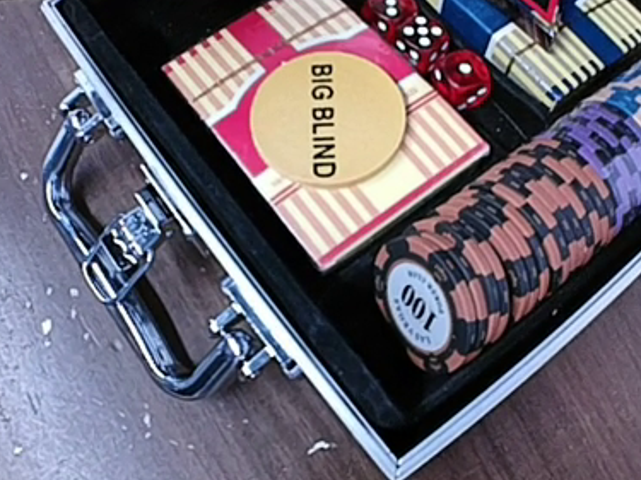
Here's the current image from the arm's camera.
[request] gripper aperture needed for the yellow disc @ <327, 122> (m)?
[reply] About 0.046 metres.
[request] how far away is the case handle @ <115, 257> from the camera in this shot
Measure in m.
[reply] About 0.172 metres.
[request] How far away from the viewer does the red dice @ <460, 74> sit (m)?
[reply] About 0.183 metres.
